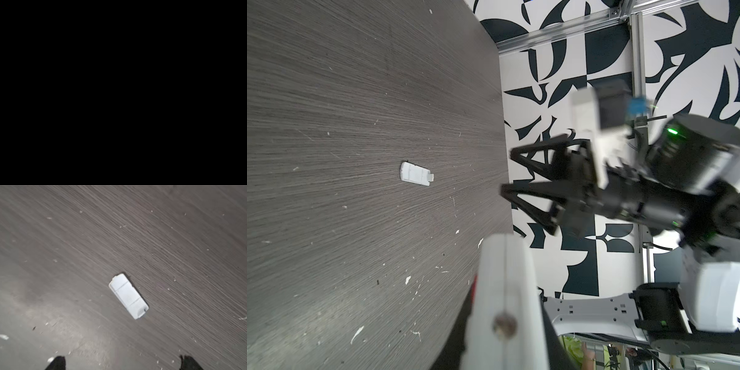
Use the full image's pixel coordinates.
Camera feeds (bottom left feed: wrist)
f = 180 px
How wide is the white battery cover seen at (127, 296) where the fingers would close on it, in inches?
1.1 inches

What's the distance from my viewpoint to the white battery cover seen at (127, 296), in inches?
9.4 inches

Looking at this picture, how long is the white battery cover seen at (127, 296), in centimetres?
6.4 centimetres

